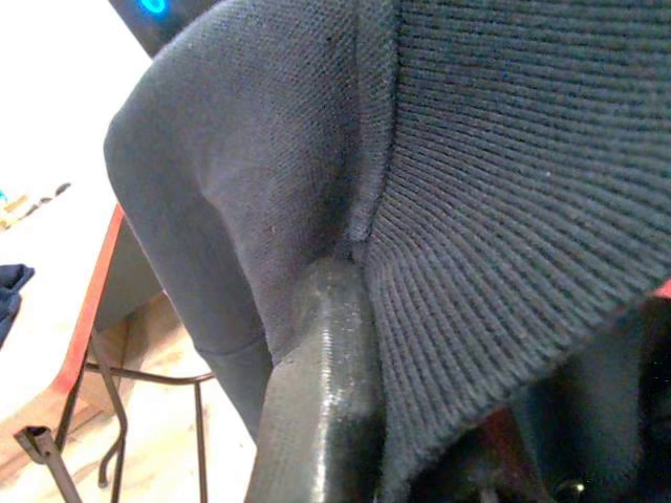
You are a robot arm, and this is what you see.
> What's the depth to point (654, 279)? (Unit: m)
0.051 meters.
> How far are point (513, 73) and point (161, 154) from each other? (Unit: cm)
10.6 centimeters.
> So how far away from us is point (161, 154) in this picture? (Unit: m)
0.129 meters.
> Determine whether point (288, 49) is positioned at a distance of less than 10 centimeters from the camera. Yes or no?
Yes.
